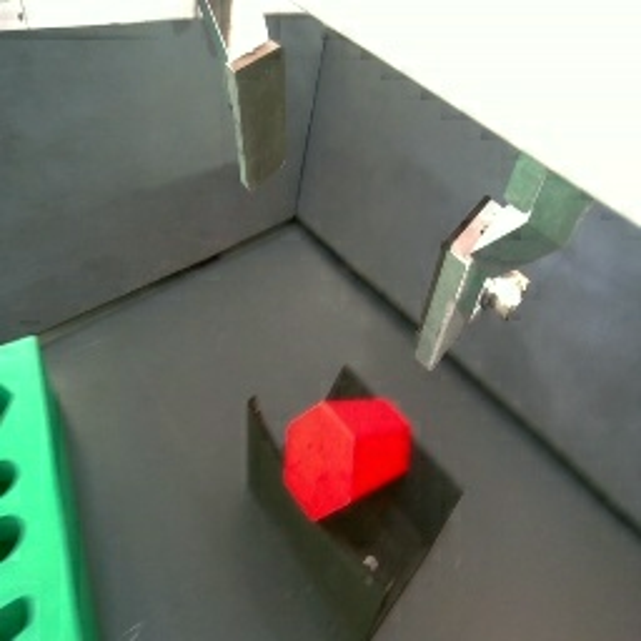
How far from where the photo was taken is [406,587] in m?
0.274

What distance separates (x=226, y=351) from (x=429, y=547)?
221 millimetres

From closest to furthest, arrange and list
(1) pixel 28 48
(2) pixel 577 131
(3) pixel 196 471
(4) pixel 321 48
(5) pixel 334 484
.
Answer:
(2) pixel 577 131 → (5) pixel 334 484 → (3) pixel 196 471 → (1) pixel 28 48 → (4) pixel 321 48

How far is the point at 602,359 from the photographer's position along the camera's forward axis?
348 millimetres

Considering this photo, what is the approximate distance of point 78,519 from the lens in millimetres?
274

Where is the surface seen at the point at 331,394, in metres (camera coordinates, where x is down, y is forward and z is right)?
(0.046, 0.342, 0.016)

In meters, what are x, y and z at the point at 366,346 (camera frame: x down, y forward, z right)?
(0.019, 0.413, 0.057)

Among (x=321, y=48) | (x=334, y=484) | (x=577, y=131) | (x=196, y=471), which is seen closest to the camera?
(x=577, y=131)

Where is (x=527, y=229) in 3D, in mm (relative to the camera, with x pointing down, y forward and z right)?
(-17, 92, 51)

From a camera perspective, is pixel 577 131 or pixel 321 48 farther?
pixel 321 48

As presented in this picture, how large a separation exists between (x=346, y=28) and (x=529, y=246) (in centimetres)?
5.9

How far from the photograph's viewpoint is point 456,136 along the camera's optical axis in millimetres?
450

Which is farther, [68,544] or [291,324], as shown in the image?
[291,324]

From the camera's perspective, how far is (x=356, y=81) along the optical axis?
0.526m

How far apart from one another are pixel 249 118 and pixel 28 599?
0.699ft

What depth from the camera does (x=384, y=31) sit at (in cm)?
8.5

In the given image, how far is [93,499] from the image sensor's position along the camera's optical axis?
0.932 ft

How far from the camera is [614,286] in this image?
1.164 feet

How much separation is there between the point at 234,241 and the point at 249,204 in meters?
0.042

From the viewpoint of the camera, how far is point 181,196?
1.445ft

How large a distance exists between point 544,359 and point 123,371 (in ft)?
1.283

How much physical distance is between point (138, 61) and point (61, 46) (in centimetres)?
7.1
